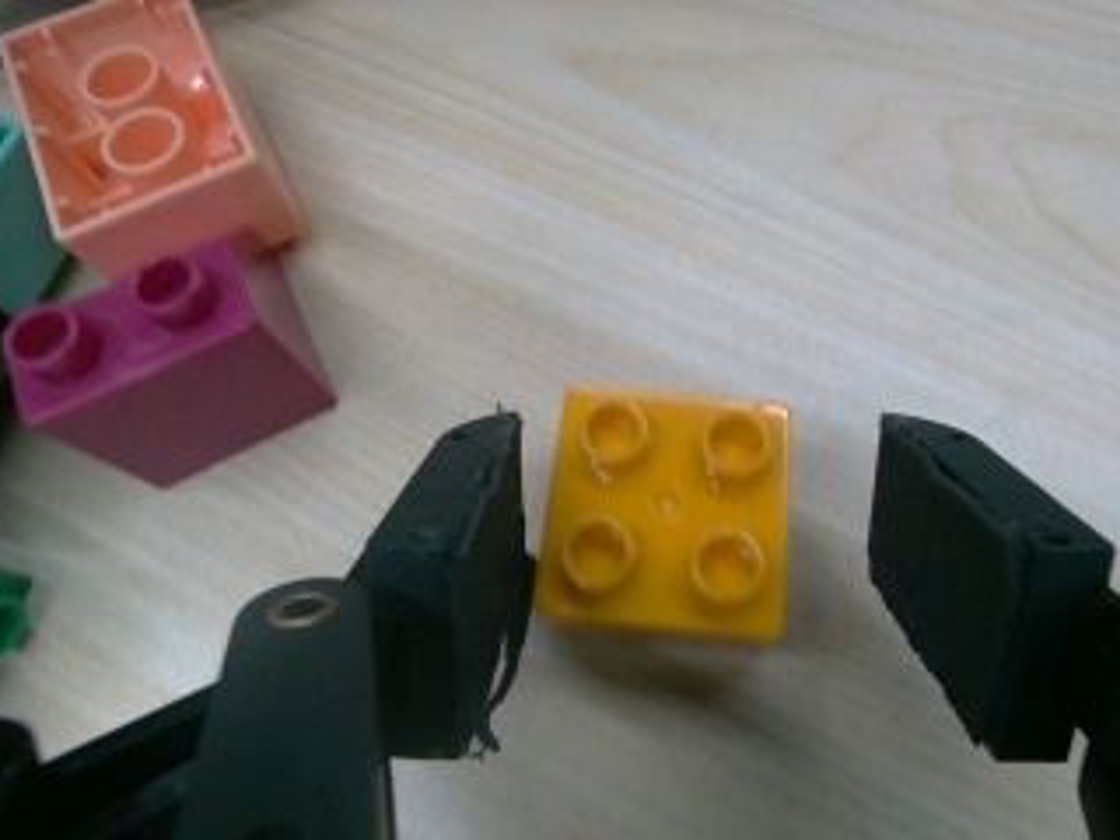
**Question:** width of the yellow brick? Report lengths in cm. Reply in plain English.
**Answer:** I'd say 3.3 cm.

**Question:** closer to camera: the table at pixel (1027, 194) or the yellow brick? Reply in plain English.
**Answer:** The nearer one is the yellow brick.

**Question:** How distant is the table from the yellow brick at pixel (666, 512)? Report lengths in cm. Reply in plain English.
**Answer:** Roughly 9.5 cm in a straight line.

